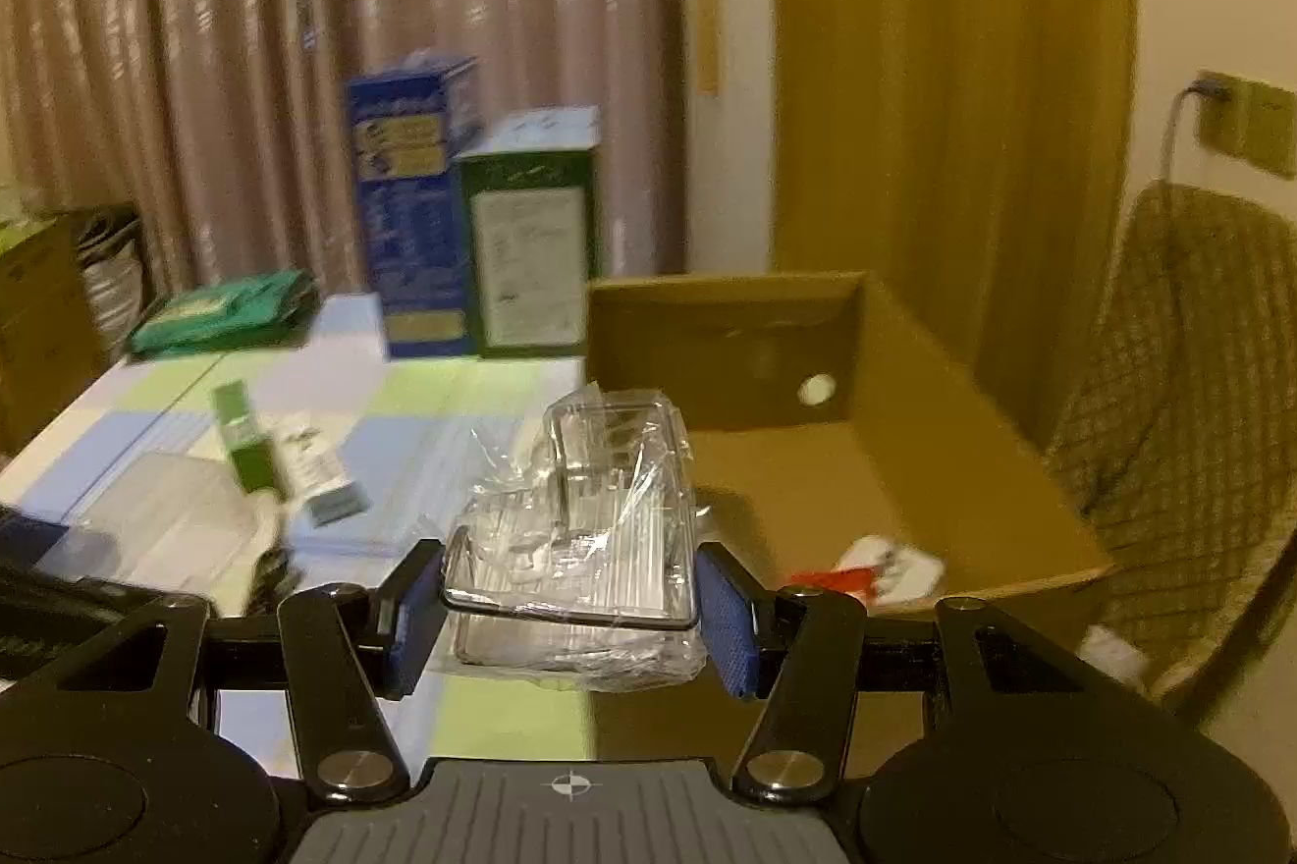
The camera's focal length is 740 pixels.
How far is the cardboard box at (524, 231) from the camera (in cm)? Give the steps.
Real size ≈ 11.8 cm
Endpoints: (465, 231), (597, 231)
Size in pixels = 597 − 465 = 132 px
Depth = focal length × real size ÷ size in pixels = 740 × 11.8 ÷ 132 = 66.2 cm
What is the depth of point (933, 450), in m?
0.411
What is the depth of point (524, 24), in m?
1.454
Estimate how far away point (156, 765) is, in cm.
5.2
